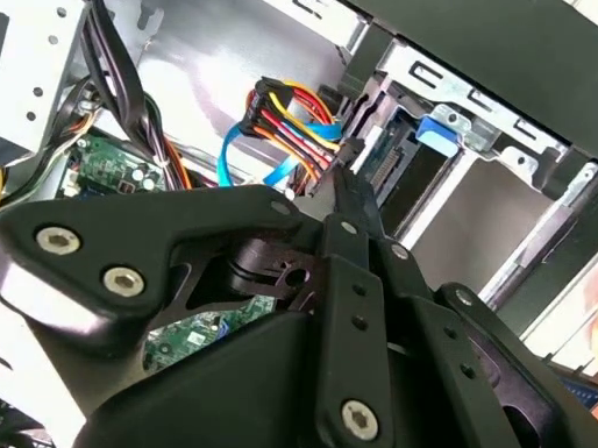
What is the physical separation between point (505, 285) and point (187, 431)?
17.7 cm

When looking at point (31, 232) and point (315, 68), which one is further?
point (315, 68)

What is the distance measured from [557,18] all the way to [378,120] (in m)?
0.08

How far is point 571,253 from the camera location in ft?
0.61

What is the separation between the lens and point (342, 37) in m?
0.16

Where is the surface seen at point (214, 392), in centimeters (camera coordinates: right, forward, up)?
(-1.2, 6.6, -2.4)

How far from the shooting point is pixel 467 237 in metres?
0.28

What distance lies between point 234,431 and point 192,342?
0.36 meters

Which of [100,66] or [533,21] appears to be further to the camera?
[100,66]

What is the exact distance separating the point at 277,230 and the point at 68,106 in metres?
0.20

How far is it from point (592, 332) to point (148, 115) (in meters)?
0.43

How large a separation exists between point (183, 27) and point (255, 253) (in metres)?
0.26

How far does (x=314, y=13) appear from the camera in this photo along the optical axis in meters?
0.15

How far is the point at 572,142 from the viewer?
0.17 meters

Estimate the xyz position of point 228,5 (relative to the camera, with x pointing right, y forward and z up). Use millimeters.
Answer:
(-46, 305, 144)

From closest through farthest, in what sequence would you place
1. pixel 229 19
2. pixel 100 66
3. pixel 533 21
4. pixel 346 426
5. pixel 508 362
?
pixel 346 426
pixel 508 362
pixel 533 21
pixel 100 66
pixel 229 19

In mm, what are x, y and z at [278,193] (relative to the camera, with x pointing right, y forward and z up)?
(-5, 119, 8)

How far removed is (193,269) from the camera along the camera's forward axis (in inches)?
3.92

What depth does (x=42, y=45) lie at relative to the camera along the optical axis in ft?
0.54

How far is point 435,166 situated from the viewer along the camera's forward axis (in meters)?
0.19

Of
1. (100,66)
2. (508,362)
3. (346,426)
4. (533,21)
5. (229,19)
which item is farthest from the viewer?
(229,19)

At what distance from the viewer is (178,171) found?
11.07 inches
